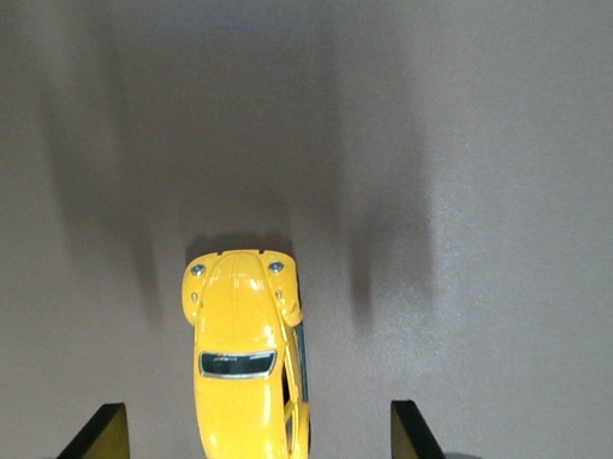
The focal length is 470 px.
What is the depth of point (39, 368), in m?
0.214
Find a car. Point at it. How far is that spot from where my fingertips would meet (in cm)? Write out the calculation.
Where the fingertips would meet: pixel (260, 409), depth ~ 16.4 cm
Car: pixel (250, 365), depth ~ 16.3 cm
Ahead = object depth - fingertip depth = 16.3 - 16.4 = -0.1 cm
Right of the fingertips ~ -0.4 cm
Down from the fingertips ~ -1.6 cm
Straight-line distance = sqrt(ahead**2 + right**2 + down**2) = sqrt((-0.1)**2 + (-0.4)**2 + (-1.6)**2) = 1.7 cm
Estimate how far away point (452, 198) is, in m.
0.179
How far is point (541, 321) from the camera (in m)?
0.186
